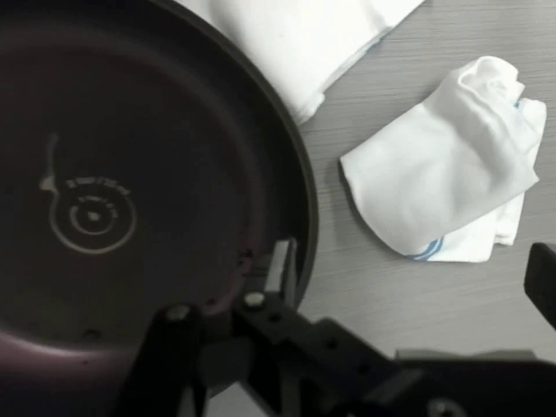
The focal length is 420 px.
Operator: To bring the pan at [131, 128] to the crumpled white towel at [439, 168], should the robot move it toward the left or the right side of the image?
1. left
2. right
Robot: 2
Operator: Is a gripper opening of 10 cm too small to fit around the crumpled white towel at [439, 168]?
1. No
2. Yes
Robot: 2
